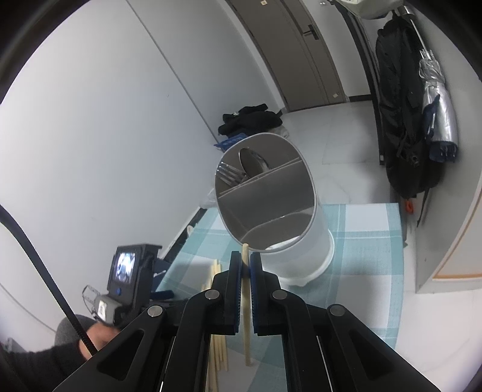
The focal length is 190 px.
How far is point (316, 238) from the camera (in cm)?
18.9
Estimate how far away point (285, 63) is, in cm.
179.3
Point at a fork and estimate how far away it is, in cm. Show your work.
Position in the image: (230, 175)
Edges: (226, 184), (235, 167)
Apparent size = √((235 - 226)² + (184 - 167)²) = 19 px
True size ≈ 2.4 cm
Distance from the camera = focal length · true size / apparent size = 190 · 2.4 / 19 = 24.0 cm
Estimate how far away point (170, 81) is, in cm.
101.0
